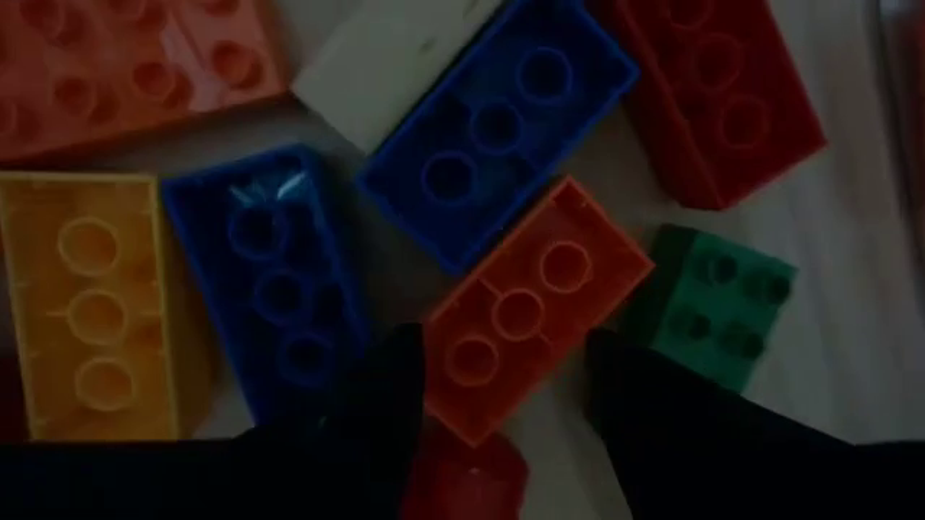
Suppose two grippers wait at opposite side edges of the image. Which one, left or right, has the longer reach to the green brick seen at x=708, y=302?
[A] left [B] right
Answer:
A
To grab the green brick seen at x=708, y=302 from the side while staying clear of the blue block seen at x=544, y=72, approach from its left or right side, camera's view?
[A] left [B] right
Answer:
B
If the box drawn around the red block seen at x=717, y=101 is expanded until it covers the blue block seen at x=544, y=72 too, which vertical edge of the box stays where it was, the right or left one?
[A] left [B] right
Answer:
B
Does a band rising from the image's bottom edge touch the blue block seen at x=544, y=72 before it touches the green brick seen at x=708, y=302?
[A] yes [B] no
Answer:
B
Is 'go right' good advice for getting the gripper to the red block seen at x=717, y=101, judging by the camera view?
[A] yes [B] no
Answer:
A
